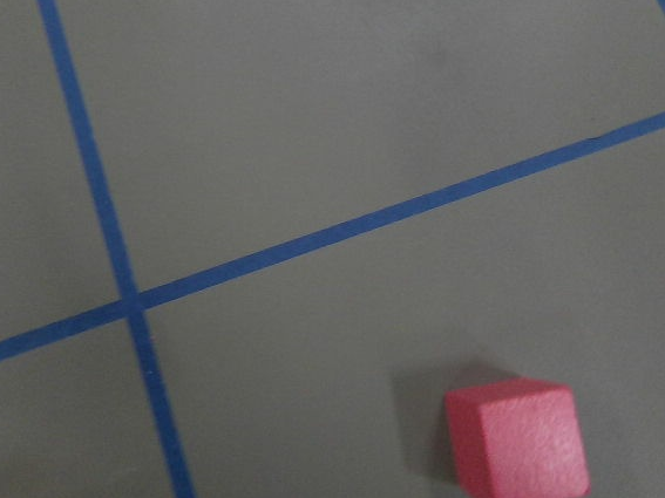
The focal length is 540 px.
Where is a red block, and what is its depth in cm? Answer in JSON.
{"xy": [517, 443], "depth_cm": 27.0}
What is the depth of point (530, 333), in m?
0.342
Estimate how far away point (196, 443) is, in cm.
30.0
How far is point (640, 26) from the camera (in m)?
0.406
